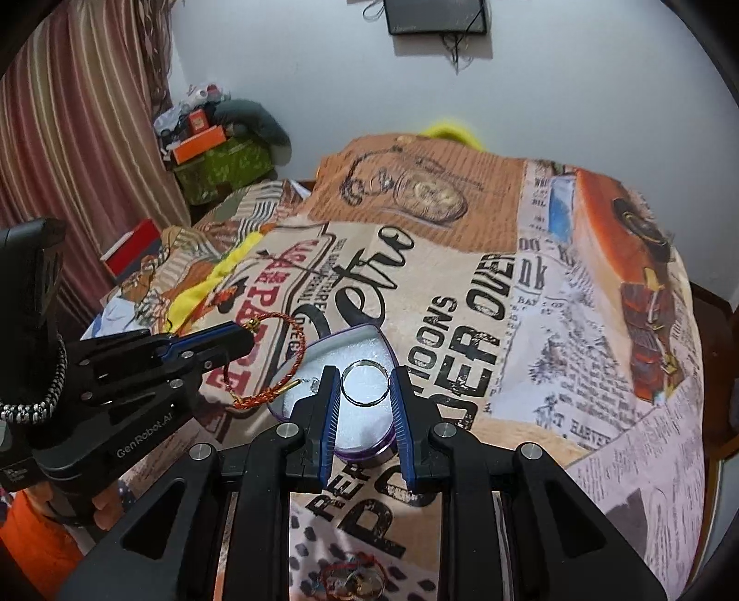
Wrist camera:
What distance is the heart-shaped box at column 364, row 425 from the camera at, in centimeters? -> Its depth is about 17.3 cm.
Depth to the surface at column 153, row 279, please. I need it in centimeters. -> It's roughly 69.1 cm from the lens.
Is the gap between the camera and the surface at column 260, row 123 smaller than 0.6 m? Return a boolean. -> False
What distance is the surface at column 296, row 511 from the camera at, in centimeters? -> Depth: 14.3 cm.
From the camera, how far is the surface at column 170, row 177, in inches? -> It's roughly 51.5 in from the lens.
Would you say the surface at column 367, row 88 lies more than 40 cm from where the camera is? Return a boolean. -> True
